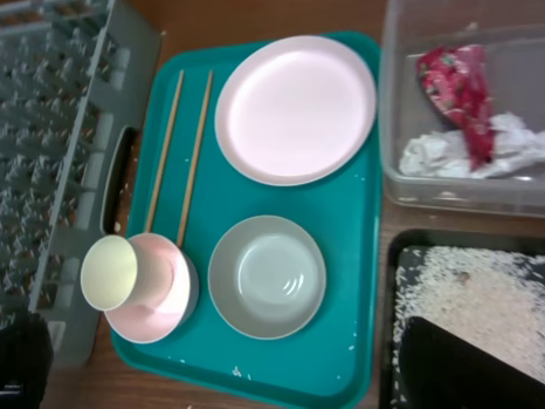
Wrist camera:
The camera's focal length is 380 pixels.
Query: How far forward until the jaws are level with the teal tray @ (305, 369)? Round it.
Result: 21 cm
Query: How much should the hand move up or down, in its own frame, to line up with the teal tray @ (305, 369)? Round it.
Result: down 25 cm
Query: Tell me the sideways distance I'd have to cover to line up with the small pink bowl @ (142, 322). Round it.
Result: left 9 cm
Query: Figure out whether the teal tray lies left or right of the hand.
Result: right
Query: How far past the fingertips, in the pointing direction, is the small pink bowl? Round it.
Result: 26 cm
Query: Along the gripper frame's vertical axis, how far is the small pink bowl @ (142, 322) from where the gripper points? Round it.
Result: down 24 cm
